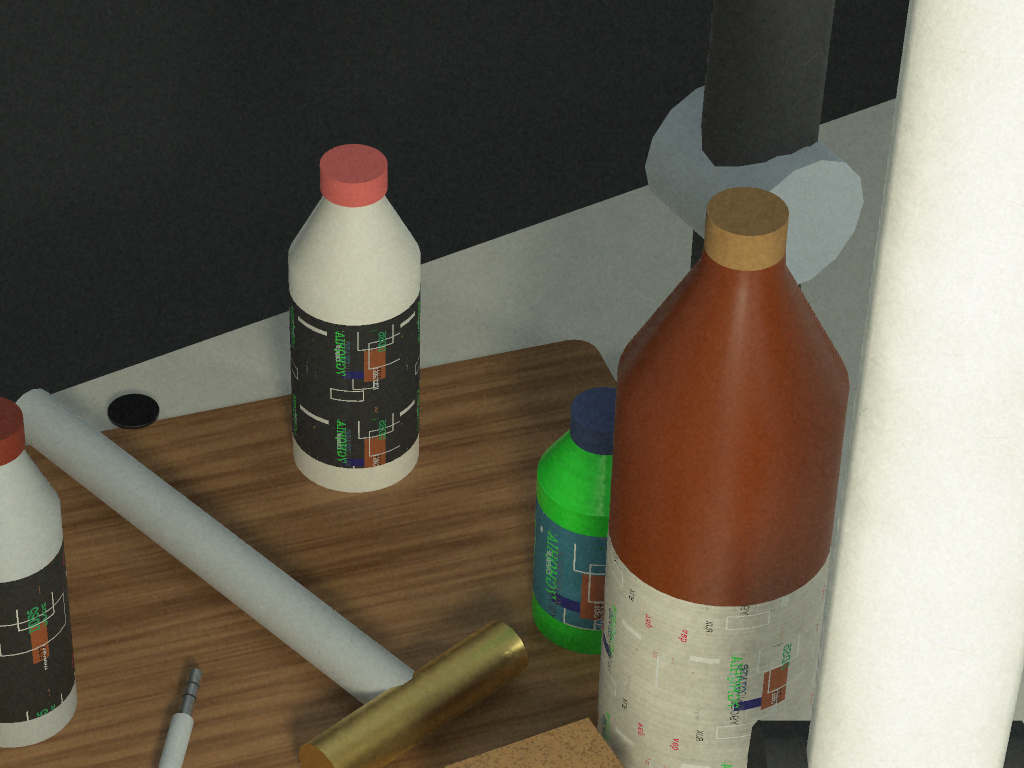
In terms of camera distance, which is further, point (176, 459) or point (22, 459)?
point (176, 459)

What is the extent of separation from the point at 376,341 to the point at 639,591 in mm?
256

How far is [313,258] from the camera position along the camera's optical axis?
145.4 cm

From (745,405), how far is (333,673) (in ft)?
0.977

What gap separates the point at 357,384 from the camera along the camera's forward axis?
4.867 feet

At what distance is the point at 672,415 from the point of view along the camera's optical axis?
1.202m

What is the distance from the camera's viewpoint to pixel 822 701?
103.8 cm

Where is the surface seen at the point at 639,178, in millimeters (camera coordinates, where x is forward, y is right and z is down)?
(2173, 85, -137)

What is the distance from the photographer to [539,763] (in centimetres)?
128.3

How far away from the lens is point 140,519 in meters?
1.484

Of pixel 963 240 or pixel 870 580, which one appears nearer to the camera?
pixel 963 240

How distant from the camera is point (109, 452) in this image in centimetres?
150.5

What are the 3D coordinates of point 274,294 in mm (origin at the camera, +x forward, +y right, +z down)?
(2053, -150, -57)

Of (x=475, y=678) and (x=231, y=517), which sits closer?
(x=475, y=678)

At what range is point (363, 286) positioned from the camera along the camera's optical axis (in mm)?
1450

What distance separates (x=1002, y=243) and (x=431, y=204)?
1.227m

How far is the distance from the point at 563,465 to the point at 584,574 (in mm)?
52

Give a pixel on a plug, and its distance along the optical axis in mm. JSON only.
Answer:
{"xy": [181, 724], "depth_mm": 1393}

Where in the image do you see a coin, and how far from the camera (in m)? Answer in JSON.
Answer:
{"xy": [133, 411], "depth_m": 1.564}
